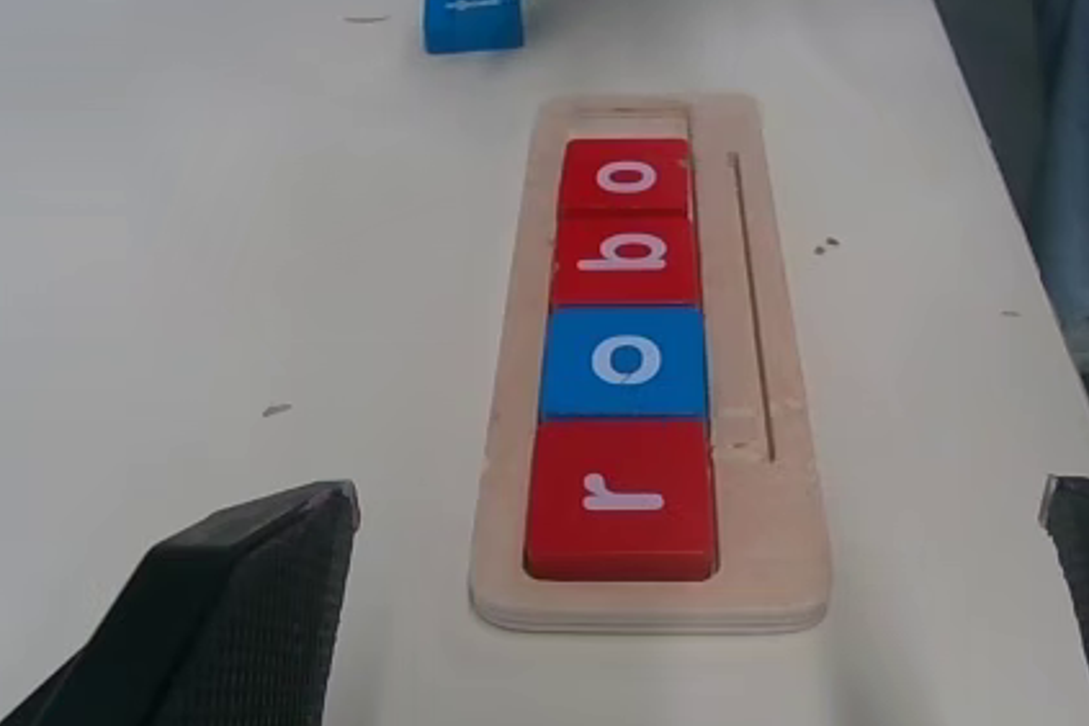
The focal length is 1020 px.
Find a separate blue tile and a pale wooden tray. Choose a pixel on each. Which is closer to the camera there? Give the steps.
Separate blue tile: pixel (469, 16), depth ≈ 31.2 cm
Pale wooden tray: pixel (786, 531), depth ≈ 17.6 cm
Compare the depths: 17.6 < 31.2
Closer to the camera: pale wooden tray
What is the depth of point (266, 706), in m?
0.08
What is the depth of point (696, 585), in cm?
16.8
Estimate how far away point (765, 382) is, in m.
0.20
